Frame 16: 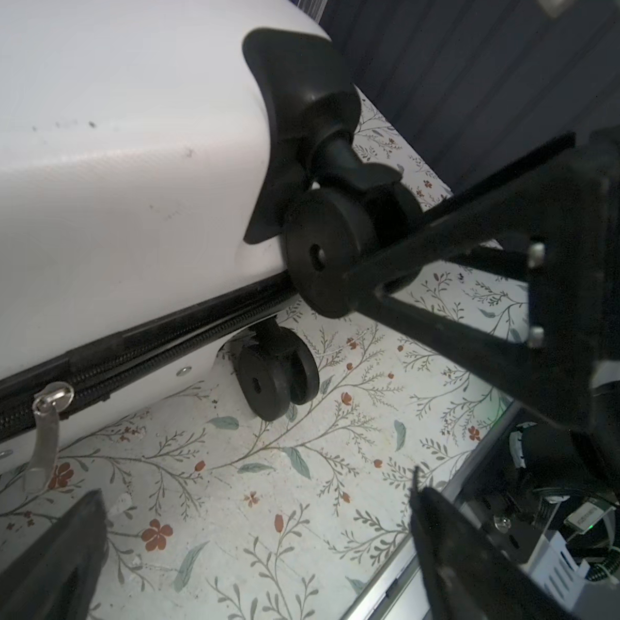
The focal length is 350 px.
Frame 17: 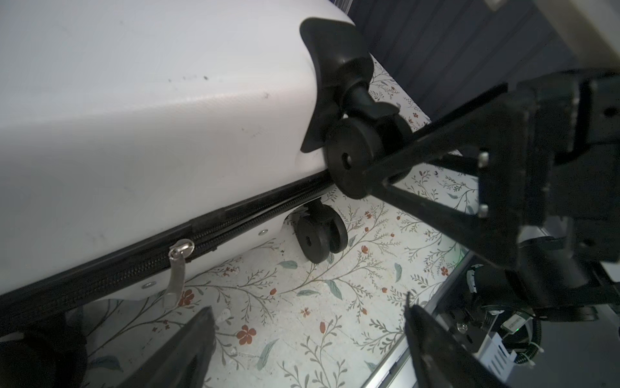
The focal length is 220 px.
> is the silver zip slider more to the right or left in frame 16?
left
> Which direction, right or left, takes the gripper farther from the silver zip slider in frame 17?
right
